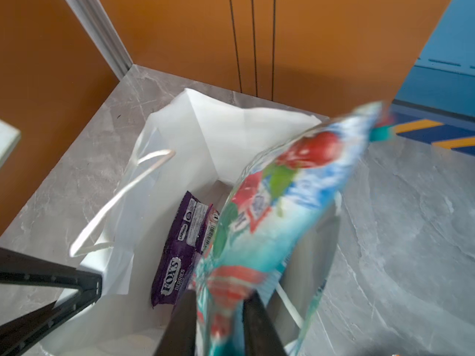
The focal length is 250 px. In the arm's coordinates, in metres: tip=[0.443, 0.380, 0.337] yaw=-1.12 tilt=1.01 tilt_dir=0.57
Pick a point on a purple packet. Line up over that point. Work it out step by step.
Purple packet: at (189, 220)
Going straight down, the gripper lands at: (221, 302)
Error right in the image ~ -0.077 m
Error up in the image ~ 0.097 m
Image right, in the arm's axes = (cos(yaw), sin(yaw)) = (cos(-1.12), sin(-1.12)) = (0.436, -0.900)
Image up, in the arm's axes = (-sin(yaw), cos(yaw)) = (0.900, 0.436)
Move = error right * image right + error up * image up = -0.077 * (0.436, -0.900) + 0.097 * (0.900, 0.436) = (0.054, 0.112) m
Target = tip + move = (0.443, 0.380) + (0.054, 0.112) = (0.497, 0.492) m
Length of the move = sqrt(0.054**2 + 0.112**2) = 0.124 m
Lined up to begin with (within 0.02 m)? 0.124 >= 0.02, so no
